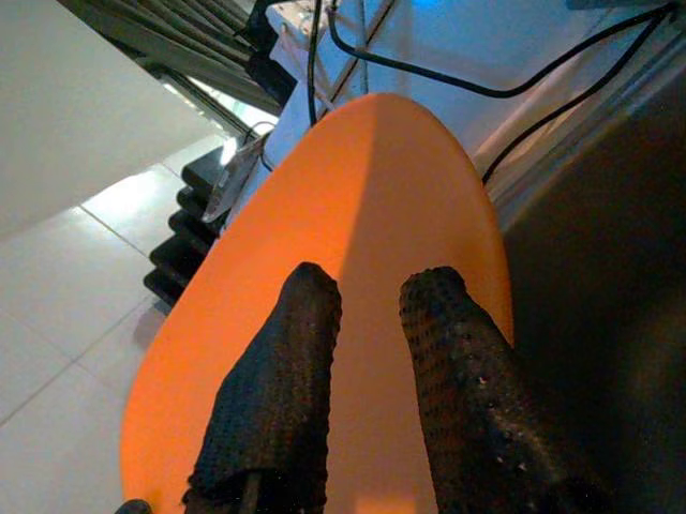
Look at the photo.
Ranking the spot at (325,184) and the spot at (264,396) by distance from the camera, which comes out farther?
The spot at (325,184).

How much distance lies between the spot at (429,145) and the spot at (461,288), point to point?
Approx. 8.3cm.

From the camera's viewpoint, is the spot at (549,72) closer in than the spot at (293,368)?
No.

